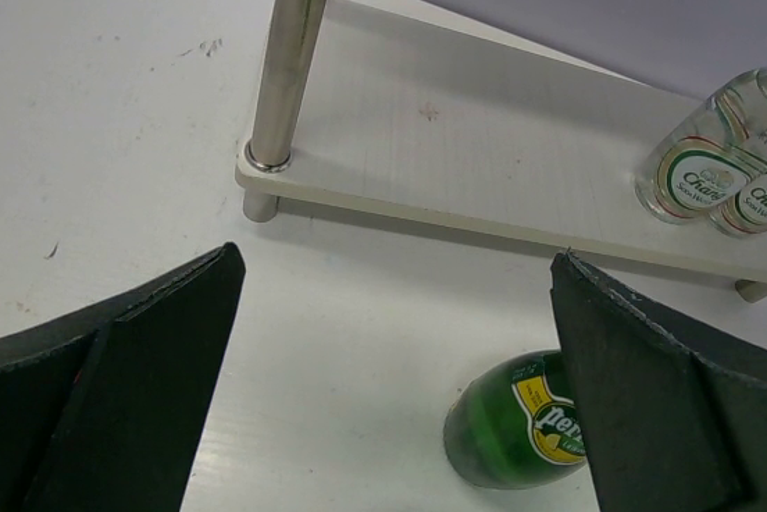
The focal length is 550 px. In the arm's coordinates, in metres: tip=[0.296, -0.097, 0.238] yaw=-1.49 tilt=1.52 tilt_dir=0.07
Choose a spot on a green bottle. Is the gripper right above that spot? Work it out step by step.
Green bottle: at (512, 434)
Where the gripper would land: (273, 441)
Gap right in the image ~ 0.108 m
Gap up in the image ~ -0.005 m
Image right, in the arm's axes = (cos(yaw), sin(yaw)) = (cos(-1.49), sin(-1.49)) = (0.081, -0.997)
Image up, in the arm's axes = (-sin(yaw), cos(yaw)) = (0.997, 0.081)
Move = gap right * image right + gap up * image up = 0.108 * (0.081, -0.997) + (-0.005) * (0.997, 0.081) = (0.004, -0.108) m
Target = tip + move = (0.296, -0.097) + (0.004, -0.108) = (0.300, -0.205) m
Distance to move = sqrt(0.004**2 + (-0.108)**2) = 0.108 m
Lined up (within 0.02 m)? 0.108 >= 0.02, so no
